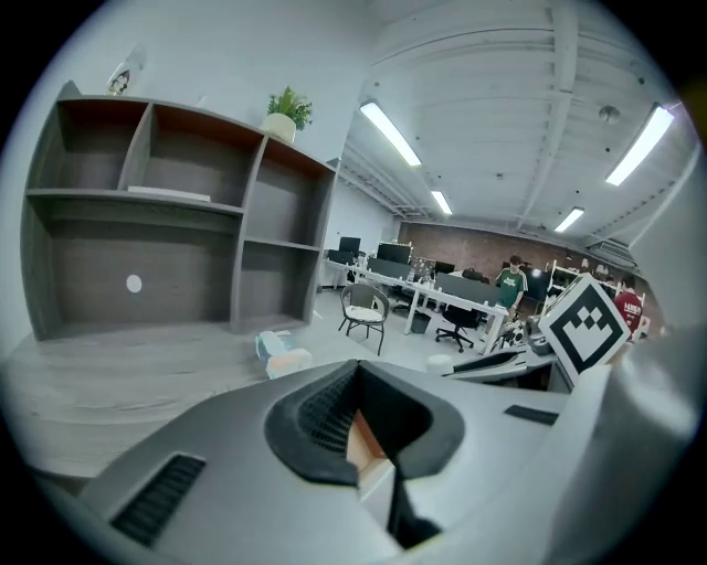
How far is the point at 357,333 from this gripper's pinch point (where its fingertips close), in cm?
211.5

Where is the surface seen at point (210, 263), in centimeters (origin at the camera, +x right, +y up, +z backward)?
(-42.4, 5.3, -40.4)

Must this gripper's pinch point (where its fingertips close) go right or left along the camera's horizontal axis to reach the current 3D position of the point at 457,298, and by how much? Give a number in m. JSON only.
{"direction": "right", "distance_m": 1.298}

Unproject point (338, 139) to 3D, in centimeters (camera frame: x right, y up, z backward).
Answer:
(-6.4, 61.2, -58.9)

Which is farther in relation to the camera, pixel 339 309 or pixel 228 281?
pixel 339 309

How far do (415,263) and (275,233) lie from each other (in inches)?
89.59

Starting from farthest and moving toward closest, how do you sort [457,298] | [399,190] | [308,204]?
[399,190] → [457,298] → [308,204]

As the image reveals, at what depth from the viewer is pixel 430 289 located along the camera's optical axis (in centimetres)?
216.3

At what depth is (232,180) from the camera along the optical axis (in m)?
0.38

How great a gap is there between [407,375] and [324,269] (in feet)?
12.64

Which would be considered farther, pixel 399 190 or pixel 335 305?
pixel 399 190

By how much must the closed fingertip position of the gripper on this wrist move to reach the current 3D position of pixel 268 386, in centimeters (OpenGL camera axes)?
(-5.0, 0.1, 4.1)

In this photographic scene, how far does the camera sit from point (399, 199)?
4.16 metres

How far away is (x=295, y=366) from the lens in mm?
309

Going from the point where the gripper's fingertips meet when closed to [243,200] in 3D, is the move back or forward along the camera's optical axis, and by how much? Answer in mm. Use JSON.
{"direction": "forward", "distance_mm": 242}

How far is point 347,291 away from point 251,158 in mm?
1520

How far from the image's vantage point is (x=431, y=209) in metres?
4.19

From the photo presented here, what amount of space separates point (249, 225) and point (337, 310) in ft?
8.05

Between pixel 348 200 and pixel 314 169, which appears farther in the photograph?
pixel 348 200

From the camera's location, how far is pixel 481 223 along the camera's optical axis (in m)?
3.85

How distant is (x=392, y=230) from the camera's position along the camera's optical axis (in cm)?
514.1

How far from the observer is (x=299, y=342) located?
0.46m

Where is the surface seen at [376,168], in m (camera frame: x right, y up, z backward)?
(0.424, 2.105, -2.735)

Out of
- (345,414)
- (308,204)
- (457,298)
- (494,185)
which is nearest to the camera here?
(345,414)

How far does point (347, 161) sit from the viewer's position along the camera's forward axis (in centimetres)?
291.2

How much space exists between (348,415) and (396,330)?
2.59 meters

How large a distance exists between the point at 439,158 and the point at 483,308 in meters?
2.39
